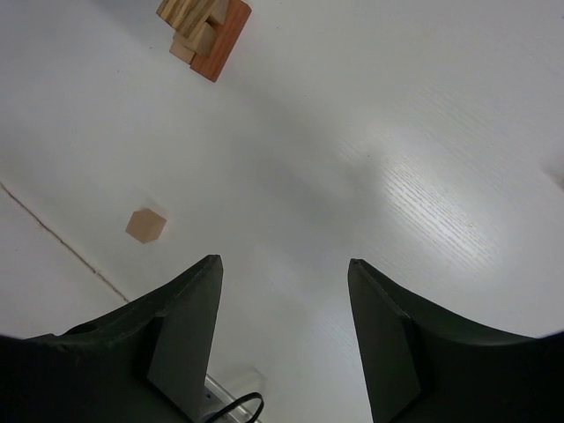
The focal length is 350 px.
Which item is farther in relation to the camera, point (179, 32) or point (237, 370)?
point (237, 370)

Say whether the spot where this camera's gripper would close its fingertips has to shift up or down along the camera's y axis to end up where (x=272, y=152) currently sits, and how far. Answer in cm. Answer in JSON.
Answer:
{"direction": "up", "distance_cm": 9.4}

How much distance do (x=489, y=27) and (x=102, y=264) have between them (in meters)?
0.530

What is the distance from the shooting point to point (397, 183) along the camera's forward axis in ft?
1.221

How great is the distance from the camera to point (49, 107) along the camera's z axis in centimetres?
45.3

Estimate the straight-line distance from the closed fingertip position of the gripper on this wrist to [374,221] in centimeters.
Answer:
25.4

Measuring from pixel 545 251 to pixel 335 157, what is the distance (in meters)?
0.235

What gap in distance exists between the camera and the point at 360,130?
37.3 centimetres

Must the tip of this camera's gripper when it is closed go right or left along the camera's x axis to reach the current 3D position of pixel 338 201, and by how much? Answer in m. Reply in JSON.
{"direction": "right", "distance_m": 0.059}

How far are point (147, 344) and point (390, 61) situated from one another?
1.205 ft

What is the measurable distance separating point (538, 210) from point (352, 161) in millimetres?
193

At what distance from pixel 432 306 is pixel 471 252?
0.316m

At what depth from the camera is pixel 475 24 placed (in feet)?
1.102

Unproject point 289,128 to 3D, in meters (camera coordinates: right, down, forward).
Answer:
(0.001, -0.098, 0.389)

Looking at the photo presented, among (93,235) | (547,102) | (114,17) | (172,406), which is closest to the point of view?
(172,406)

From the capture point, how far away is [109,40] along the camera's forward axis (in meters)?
0.422

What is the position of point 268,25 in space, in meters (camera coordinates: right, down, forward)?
(-0.022, -0.209, 0.379)

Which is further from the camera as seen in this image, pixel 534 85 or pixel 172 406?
pixel 534 85

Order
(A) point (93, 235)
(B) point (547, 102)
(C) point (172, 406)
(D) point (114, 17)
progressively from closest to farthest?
1. (C) point (172, 406)
2. (B) point (547, 102)
3. (D) point (114, 17)
4. (A) point (93, 235)

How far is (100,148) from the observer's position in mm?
445

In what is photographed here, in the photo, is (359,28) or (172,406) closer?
(172,406)

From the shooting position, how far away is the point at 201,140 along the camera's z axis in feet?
1.357

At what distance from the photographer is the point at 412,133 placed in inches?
14.25

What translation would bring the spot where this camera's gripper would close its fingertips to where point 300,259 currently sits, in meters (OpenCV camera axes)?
(0.016, 0.030, 0.258)

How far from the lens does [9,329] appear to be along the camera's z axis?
0.516 meters

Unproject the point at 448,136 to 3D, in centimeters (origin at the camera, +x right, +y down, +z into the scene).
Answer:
(16.4, -8.2, 35.5)

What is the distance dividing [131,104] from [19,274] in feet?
1.002
